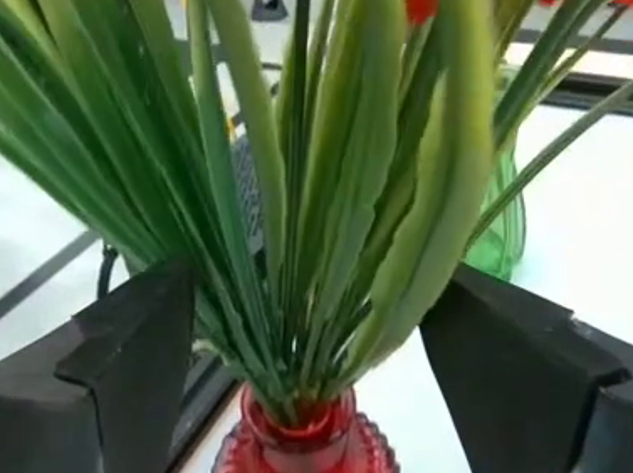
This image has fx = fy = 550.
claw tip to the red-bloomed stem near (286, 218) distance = 26mm
